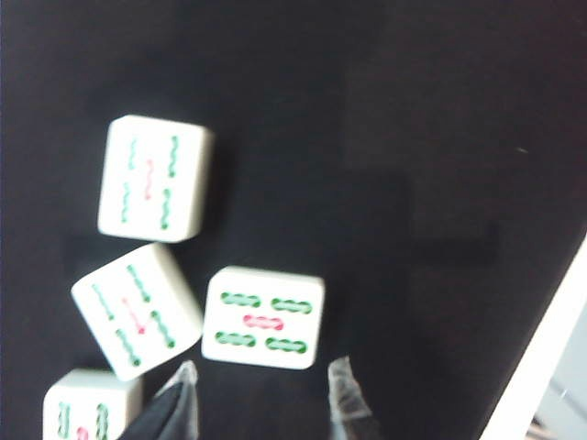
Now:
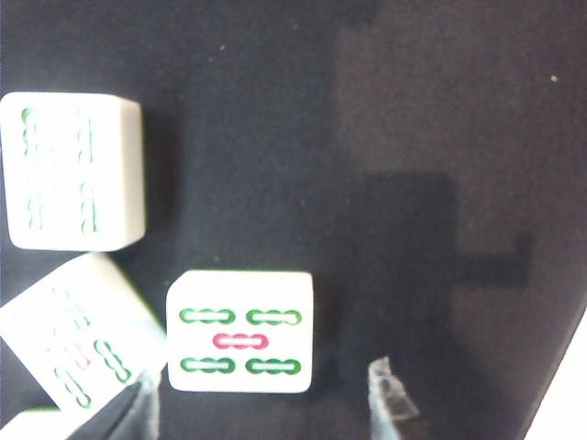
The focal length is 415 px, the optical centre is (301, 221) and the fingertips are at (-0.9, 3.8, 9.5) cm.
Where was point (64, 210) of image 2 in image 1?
[146, 209]
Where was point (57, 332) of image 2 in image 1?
[122, 302]
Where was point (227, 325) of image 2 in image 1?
[254, 309]
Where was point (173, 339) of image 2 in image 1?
[211, 316]
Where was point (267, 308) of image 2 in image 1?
[285, 298]
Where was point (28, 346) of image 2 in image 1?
[98, 311]
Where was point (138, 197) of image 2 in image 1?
[201, 204]
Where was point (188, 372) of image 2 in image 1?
[219, 344]
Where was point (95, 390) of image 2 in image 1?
[145, 352]
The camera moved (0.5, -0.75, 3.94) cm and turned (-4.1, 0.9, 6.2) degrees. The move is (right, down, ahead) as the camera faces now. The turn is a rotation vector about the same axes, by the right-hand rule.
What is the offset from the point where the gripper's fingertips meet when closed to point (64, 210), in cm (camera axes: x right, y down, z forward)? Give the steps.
Same point in image 1: (146, 209)
Lens distortion: small
Corrected for the turn = (146, 209) rotated by (4.1, -0.9, -6.2) degrees = (136, 196)
Shift in x = 136 − 64 = 72 px
Pixels from centre = 136 − 301 = -165 px
Depth = (focal length × move right − pixels from centre × move ahead) ÷ shift = (415 × 0.5 − (-165) × 3.94) ÷ 72 = (207.5 − (-650.1)) ÷ 72 = 857.6 ÷ 72 = 11.9 cm
Right of the camera = (x − centre x) × depth ÷ focal length = (64 − 301) × 11.9 ÷ 415 = -6.8 cm
Down from the camera = (y − centre y) × depth ÷ focal length = (210 − 221) × 11.9 ÷ 415 = -0.3 cm
From the fingertips = (right, down, depth) − fingertips = (-6.8, -0.3, 11.9) − (-0.9, 3.8, 9.5) = (-5.9, -4.1, 2.4) cm
If I closed now, would that point be between the fingertips? no
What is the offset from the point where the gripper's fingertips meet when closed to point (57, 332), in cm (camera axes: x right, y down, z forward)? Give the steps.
Same point in image 1: (122, 302)
Lens distortion: small
Corrected for the turn = (122, 302) rotated by (4.1, -0.9, -6.2) degrees = (125, 291)
Shift in x = 125 − 57 = 68 px
Pixels from centre = 125 − 301 = -176 px
Depth = (focal length × move right − pixels from centre × move ahead) ÷ shift = (415 × 0.5 − (-176) × 3.94) ÷ 68 = (207.5 − (-693.44)) ÷ 68 = 900.94 ÷ 68 = 13.2 cm
Right of the camera = (x − centre x) × depth ÷ focal length = (57 − 301) × 13.2 ÷ 415 = -7.8 cm
Down from the camera = (y − centre y) × depth ÷ focal length = (332 − 221) × 13.2 ÷ 415 = 3.5 cm
From the fingertips = (right, down, depth) − fingertips = (-7.8, 3.5, 13.2) − (-0.9, 3.8, 9.5) = (-6.9, -0.3, 3.7) cm
If I closed now, would that point be between the fingertips? no
